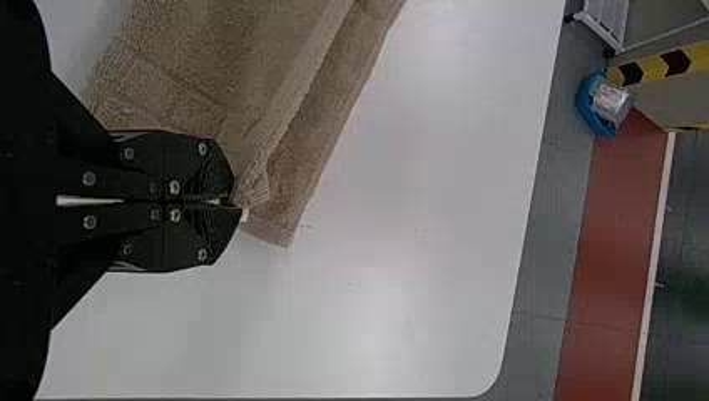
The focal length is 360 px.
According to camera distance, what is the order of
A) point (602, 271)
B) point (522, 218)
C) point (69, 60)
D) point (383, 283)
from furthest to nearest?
point (602, 271), point (522, 218), point (383, 283), point (69, 60)

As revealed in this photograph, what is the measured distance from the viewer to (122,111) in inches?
8.72

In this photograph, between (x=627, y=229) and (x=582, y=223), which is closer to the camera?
(x=582, y=223)

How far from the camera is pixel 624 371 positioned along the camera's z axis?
7.198 feet

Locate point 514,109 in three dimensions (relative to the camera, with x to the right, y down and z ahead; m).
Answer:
(0.177, -0.103, 0.416)

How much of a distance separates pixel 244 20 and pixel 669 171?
3.154 m

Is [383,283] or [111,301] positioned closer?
[111,301]

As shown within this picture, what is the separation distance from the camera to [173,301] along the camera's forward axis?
0.247m

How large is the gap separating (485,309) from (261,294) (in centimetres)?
24.9

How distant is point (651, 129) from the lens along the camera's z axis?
2.329m

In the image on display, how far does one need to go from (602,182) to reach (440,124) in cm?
211.5

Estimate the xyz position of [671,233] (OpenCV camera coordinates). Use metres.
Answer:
(2.174, 0.239, 2.511)

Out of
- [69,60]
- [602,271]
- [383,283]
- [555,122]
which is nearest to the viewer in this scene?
[69,60]

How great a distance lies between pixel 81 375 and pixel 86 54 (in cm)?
19.8

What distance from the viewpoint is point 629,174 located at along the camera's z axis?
2.193 metres

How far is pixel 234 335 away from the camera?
0.267m

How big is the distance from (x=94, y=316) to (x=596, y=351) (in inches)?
97.27

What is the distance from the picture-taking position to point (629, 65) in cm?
192.4

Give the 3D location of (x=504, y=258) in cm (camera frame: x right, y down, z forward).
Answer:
(16.3, 6.7, 41.0)

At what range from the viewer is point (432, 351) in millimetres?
360

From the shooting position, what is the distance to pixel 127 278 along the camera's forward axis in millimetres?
234

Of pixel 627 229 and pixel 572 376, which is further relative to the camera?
pixel 627 229

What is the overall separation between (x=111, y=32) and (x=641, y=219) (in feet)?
9.324
